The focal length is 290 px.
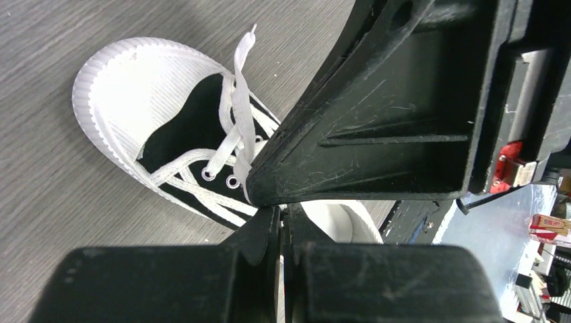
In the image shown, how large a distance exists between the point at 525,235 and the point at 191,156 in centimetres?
83.3

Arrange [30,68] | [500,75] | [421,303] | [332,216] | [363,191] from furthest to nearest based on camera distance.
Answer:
[332,216] → [30,68] → [363,191] → [500,75] → [421,303]

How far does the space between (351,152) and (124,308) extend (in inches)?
3.51

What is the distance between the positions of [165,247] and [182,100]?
0.15m

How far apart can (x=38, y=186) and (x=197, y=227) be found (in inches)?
4.01

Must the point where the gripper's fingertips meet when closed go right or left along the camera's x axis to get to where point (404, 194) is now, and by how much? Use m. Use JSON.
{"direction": "right", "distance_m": 0.048}

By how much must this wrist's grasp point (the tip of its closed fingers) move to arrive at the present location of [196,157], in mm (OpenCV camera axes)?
(-50, -21, 23)

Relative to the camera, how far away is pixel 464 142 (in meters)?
0.10

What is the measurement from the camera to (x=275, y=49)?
25.1 cm

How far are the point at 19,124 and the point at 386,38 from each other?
0.633 ft

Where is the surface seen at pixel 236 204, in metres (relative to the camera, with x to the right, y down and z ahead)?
(-0.031, 0.026, 0.181)

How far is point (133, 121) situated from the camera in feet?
0.52

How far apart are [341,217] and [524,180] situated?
15.9 cm

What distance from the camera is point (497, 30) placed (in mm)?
77

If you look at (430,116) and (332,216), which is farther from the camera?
(332,216)

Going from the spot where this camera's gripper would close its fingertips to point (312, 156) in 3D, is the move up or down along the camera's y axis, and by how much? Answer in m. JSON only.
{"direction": "up", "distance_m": 0.020}

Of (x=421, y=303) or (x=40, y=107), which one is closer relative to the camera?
(x=421, y=303)

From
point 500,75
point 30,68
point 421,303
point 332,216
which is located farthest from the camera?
point 332,216

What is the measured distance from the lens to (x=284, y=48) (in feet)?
0.84

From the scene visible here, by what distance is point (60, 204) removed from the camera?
174 millimetres

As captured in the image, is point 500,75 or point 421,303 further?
point 500,75

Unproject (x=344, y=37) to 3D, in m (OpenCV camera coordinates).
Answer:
(0.022, -0.047, 0.110)

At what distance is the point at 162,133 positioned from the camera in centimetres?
16.6

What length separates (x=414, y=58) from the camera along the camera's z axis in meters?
0.09

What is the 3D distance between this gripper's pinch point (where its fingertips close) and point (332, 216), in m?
0.11

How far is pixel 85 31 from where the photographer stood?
0.568 ft

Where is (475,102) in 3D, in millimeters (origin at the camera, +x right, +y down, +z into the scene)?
(58, -18, 87)
